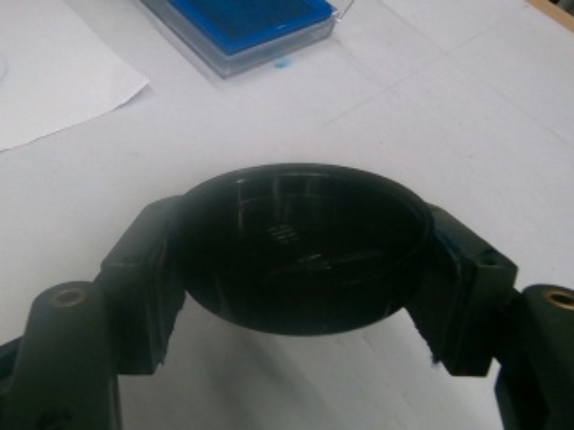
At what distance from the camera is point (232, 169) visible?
0.550 feet

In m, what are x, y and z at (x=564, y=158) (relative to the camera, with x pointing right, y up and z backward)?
(0.163, 0.033, -0.242)

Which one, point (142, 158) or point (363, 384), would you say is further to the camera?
point (142, 158)

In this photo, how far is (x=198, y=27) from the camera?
19.0 cm

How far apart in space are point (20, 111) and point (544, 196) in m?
0.26

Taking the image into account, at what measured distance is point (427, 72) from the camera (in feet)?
0.82

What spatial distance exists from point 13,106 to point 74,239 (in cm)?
6.9

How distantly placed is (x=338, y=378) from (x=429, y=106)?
168mm

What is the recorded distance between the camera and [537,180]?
0.22 m

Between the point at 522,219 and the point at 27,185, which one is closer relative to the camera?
the point at 27,185

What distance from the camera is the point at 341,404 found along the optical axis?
0.423 feet

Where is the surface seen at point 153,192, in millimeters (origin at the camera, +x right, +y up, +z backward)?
(-53, 9, -151)

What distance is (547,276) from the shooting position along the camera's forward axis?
0.612 feet

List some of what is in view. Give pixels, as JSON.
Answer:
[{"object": "black round disc", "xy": [298, 248]}]

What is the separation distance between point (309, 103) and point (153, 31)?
0.09 meters

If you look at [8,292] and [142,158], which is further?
[142,158]

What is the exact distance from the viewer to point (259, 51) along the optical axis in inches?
7.90

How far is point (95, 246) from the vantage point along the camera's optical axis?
5.21 inches
